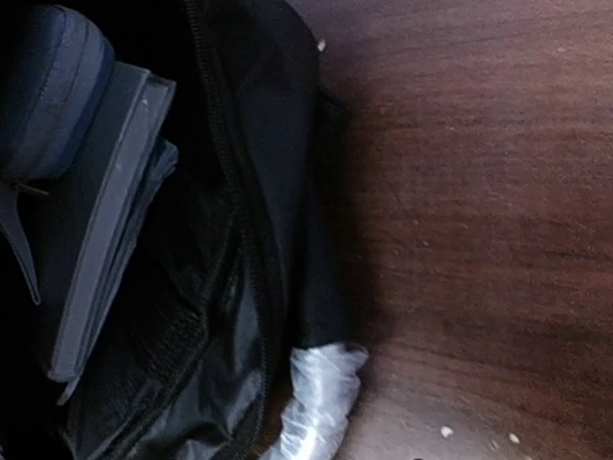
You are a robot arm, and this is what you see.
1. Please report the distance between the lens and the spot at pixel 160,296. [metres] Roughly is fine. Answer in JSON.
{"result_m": 0.18}
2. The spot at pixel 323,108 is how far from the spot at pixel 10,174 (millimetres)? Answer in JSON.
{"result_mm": 143}
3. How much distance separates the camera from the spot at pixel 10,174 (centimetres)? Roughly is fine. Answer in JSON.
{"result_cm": 18}
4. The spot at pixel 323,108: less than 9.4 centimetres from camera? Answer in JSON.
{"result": false}
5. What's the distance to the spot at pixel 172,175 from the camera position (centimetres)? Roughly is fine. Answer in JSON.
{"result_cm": 19}
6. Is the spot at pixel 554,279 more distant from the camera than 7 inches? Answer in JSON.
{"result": false}
